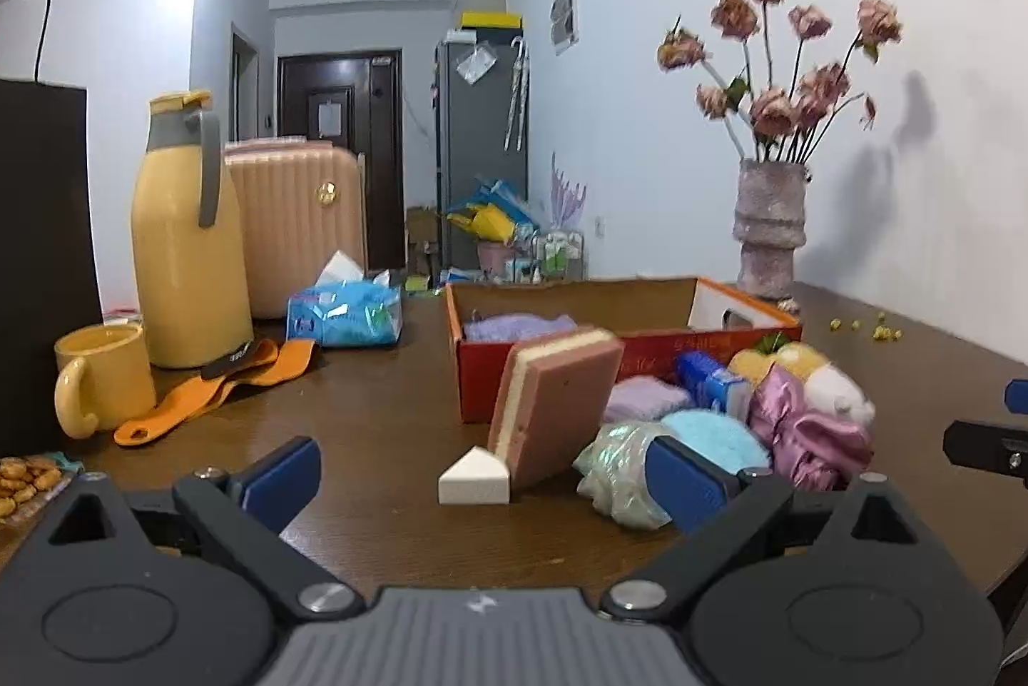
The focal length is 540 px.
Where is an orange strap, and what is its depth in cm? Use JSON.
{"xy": [217, 392], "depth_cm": 46.0}
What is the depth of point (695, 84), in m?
1.361
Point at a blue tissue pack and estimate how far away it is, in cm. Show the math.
Position in the image: (345, 317)
Edge pixels: (286, 315), (401, 312)
Apparent span = √((401 − 286)² + (315 − 312)²) = 115 px
Actual span ≈ 13.6 cm
Depth = focal length × actual span ÷ apparent span = 540 × 13.6 ÷ 115 = 63.9 cm
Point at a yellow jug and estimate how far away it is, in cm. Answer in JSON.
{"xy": [192, 235], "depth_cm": 50.8}
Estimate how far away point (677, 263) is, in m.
1.587
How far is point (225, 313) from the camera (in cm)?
55.6
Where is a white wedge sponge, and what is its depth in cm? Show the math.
Position in the image: (474, 477)
Edge pixels: (441, 475), (509, 475)
Apparent span = 509 − 441 = 68 px
Actual span ≈ 4.2 cm
Depth = focal length × actual span ÷ apparent span = 540 × 4.2 ÷ 68 = 33.4 cm
